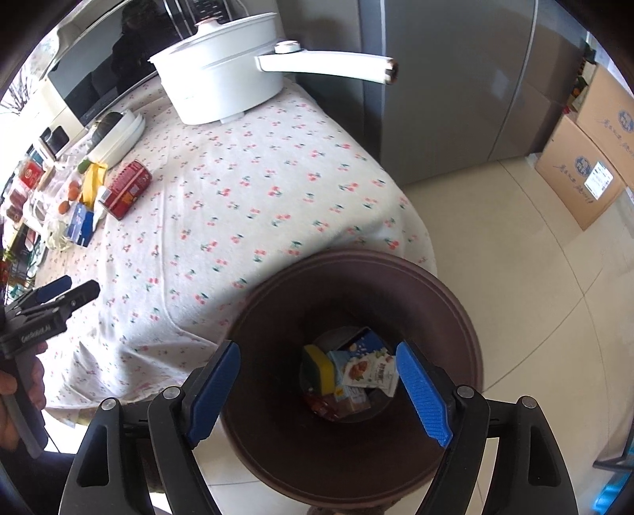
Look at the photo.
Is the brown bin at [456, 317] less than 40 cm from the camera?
yes

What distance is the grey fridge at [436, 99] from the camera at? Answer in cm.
about 32.2 cm

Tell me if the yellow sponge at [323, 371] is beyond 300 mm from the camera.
yes

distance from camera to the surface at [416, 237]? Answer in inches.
about 10.9 in

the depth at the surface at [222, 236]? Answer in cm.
about 22.6 cm

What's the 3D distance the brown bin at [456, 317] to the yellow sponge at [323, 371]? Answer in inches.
about 9.3 in

